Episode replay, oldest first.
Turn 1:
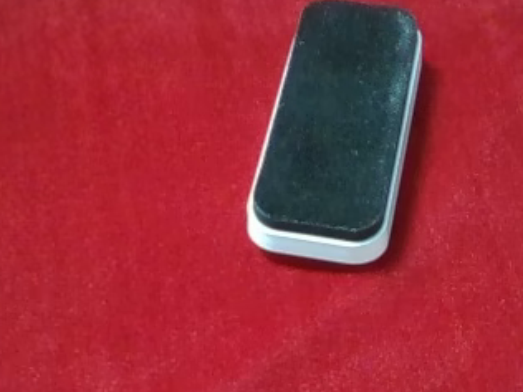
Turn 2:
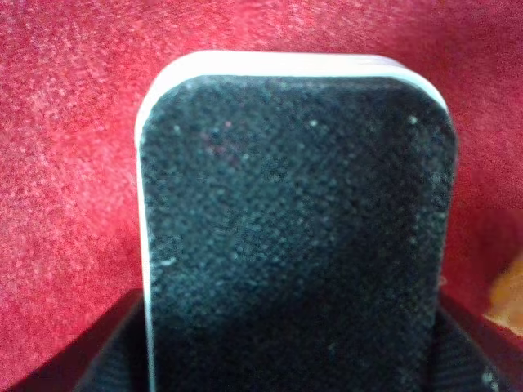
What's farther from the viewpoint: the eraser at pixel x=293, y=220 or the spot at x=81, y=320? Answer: spot at x=81, y=320
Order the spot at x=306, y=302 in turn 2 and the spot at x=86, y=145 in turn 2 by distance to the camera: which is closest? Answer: spot at x=306, y=302 in turn 2
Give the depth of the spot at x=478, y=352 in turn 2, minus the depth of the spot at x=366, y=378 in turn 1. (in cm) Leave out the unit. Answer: -30.8
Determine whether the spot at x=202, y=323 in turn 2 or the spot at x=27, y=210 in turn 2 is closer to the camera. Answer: spot at x=202, y=323 in turn 2
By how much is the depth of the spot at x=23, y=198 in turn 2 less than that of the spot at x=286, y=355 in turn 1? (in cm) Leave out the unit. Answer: 23.5
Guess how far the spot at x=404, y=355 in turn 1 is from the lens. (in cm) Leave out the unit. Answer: 39.4
